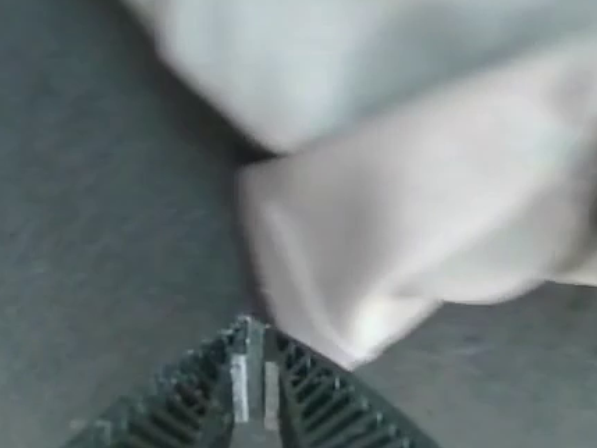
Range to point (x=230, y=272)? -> 20 cm
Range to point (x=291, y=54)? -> 17 cm
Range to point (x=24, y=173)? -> 18 cm
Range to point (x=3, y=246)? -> 19 cm
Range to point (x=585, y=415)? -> 22 cm
